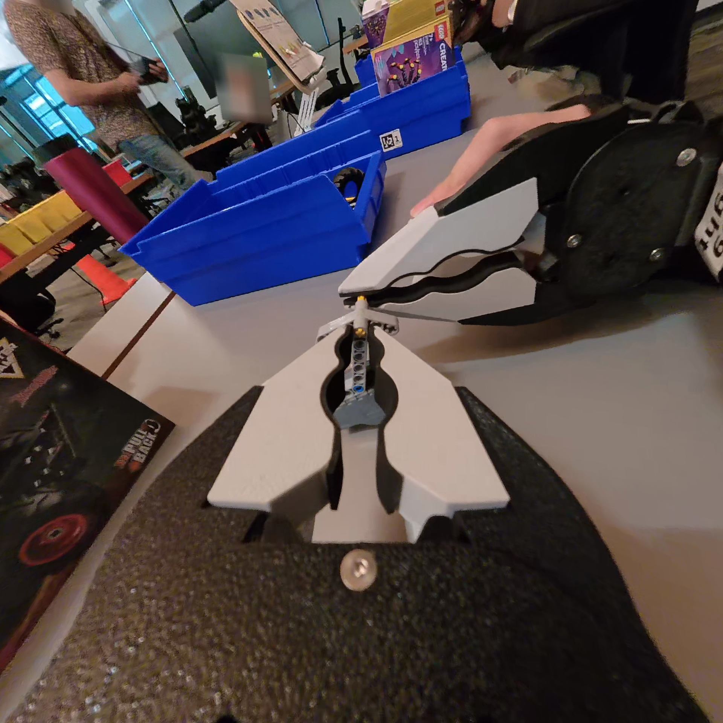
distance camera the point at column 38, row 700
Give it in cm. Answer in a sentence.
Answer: The estimated depth of the point at column 38, row 700 from the camera is 4.0 cm.
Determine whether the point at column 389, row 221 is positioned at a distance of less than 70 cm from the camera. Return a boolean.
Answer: True
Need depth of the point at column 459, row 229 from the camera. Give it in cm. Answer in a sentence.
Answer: The point at column 459, row 229 appears at a camera distance of 13.8 cm.
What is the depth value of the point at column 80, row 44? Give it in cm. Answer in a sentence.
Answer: The range from the camera to the point at column 80, row 44 is 154.9 cm.
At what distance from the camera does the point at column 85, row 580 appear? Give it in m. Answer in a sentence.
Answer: The point at column 85, row 580 lies at roughly 0.208 m from the camera.
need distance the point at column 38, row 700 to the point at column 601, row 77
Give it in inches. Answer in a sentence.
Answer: Measured in 3D, the distance from the point at column 38, row 700 to the point at column 601, row 77 is 30.1 in.
